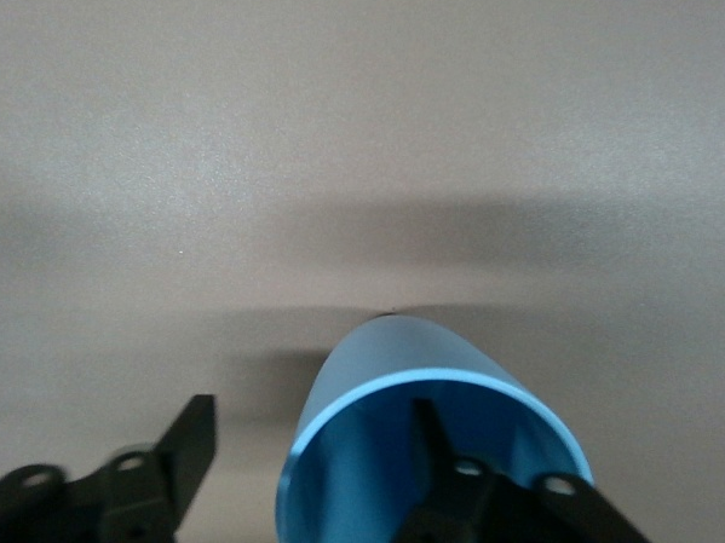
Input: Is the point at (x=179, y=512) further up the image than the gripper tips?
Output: no
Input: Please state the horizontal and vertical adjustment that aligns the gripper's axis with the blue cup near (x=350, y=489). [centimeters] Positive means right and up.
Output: [1.4, -2.3]
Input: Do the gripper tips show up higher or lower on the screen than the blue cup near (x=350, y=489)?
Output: higher
